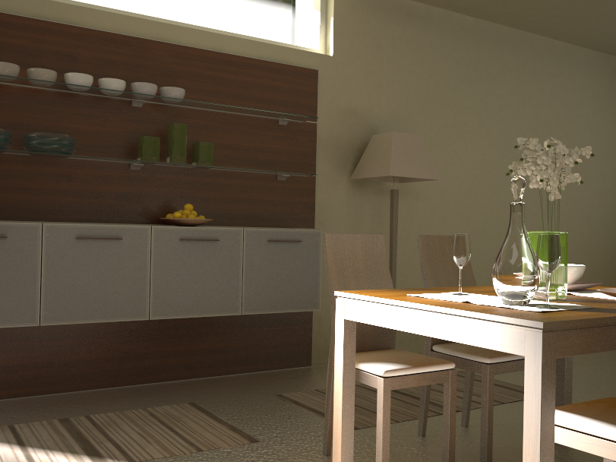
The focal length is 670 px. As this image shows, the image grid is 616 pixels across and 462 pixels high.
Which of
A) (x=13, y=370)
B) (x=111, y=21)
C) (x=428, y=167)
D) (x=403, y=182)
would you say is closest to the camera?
(x=13, y=370)

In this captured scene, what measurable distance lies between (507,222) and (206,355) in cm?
319

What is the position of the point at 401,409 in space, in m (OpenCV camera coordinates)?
(0.54, 1.03, 3.88)

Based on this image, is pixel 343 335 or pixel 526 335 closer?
pixel 526 335

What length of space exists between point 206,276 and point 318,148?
4.82 ft

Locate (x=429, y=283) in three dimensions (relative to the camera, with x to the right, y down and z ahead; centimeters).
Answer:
(61, 26, 337)

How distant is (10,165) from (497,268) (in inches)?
119

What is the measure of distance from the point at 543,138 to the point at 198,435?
4.70 meters

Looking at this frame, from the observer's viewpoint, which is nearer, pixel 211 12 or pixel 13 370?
pixel 13 370

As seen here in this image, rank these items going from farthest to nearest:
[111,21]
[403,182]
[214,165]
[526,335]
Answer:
[403,182] → [214,165] → [111,21] → [526,335]

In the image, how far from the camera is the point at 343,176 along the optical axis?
5303mm

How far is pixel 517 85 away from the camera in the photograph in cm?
636

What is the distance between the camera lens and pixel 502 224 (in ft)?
20.6

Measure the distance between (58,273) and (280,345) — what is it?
1.77m

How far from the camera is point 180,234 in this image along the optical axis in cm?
419

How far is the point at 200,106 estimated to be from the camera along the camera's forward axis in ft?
14.6

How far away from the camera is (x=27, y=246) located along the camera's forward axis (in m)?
3.73

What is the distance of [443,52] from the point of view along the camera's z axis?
19.2 ft

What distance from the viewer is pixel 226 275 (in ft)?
14.3

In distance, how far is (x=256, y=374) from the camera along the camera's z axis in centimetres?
479

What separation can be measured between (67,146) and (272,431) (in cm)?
197

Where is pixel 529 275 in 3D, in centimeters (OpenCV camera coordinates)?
(71, 14, 214)

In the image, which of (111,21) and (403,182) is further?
(403,182)
